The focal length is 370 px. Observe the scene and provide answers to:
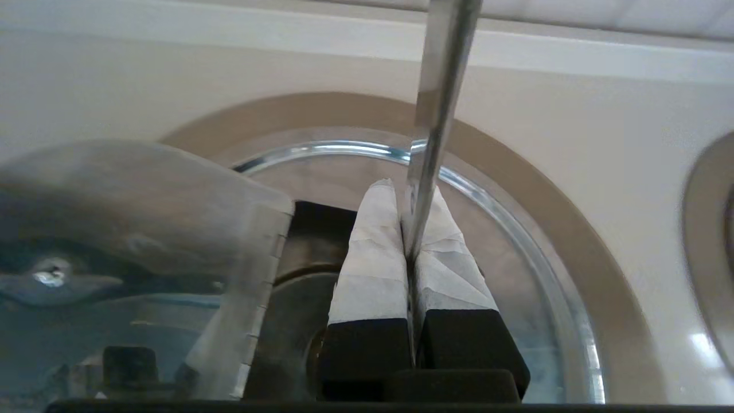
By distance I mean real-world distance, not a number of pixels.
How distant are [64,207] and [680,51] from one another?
40.6 cm

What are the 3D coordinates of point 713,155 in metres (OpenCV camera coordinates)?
(0.252, -0.041, 0.269)

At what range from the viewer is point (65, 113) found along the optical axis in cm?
22.1

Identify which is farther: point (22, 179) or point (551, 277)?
point (551, 277)

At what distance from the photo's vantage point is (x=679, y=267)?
22.4cm

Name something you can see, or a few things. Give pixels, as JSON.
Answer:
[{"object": "thin rod", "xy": [441, 86]}]

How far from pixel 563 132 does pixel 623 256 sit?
0.095 meters

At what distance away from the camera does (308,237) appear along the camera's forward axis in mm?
200

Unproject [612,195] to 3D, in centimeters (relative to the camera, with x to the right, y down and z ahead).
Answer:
(16.2, -1.0, 24.5)

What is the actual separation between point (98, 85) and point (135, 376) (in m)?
0.189

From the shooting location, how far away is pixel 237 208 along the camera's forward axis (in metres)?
0.183

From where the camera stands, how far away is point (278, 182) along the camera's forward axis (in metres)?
0.216

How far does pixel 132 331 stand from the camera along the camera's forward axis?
0.147m

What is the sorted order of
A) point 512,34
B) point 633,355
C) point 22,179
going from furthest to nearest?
point 512,34 > point 633,355 > point 22,179

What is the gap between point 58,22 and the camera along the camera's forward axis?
24.4cm

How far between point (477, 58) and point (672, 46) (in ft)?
0.498

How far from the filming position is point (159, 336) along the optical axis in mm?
150

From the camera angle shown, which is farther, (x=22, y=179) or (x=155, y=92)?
(x=155, y=92)
